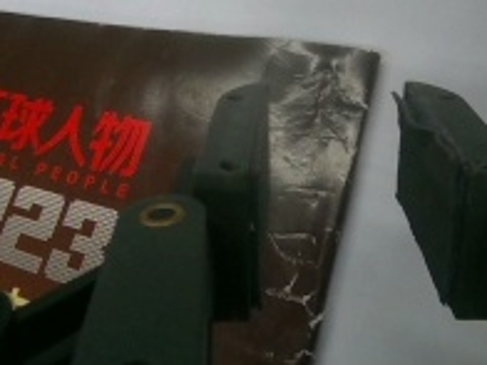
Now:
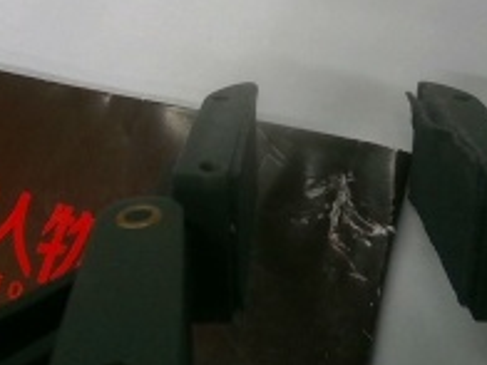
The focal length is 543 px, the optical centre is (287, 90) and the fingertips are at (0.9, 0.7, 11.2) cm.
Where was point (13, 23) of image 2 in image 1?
out of view
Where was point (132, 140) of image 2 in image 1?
[163, 62]
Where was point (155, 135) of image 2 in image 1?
[181, 57]
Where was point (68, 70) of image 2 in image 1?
[107, 15]
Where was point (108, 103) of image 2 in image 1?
[142, 37]
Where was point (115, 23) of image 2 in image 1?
out of view
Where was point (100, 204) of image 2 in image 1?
[139, 109]
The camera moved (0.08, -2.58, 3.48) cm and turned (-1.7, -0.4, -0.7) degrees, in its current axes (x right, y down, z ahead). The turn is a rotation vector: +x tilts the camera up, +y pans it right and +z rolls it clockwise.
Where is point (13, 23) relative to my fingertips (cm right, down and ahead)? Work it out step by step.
Same point in image 1: out of view, so can't triangulate
Estimated depth ≈ 16.0 cm
Right of the camera = (x - centre x) · depth / focal length = (13 - 287) · 16.0 / 543 = -8.1 cm
Down from the camera = (y - centre y) · depth / focal length = (23 - 90) · 16.0 / 543 = -2.0 cm
Offset = (right, down, depth) - fingertips = (-8.1, -2.0, 16.0) - (0.9, 0.7, 11.2) = (-9.0, -2.7, 4.8) cm
If I closed now, would that point be between the fingertips? no
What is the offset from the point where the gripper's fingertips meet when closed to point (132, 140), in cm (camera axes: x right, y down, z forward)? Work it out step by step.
Same point in image 1: (163, 62)
Lens distortion: small
Corrected for the turn = (163, 62) rotated by (1.7, 0.4, 0.7) degrees = (167, 44)
Disparity in y = 44 - 140 = -96 px
Pixels from centre = 44 - 90 = -46 px
Depth = (focal length · move down - pixels from centre · move ahead) / disparity = (543 · (-2.58) - (-46) · 3.48) / (-96) = (-1400.94 - (-160.08)) / (-96) = -1240.86 / (-96) = 12.9 cm
Right of the camera = (x - centre x) · depth / focal length = (132 - 287) · 12.9 / 543 = -3.7 cm
Down from the camera = (y - centre y) · depth / focal length = (140 - 90) · 12.9 / 543 = 1.2 cm
Offset = (right, down, depth) - fingertips = (-3.7, 1.2, 12.9) - (0.9, 0.7, 11.2) = (-4.6, 0.5, 1.7) cm
If I closed now, would that point be between the fingertips? maybe
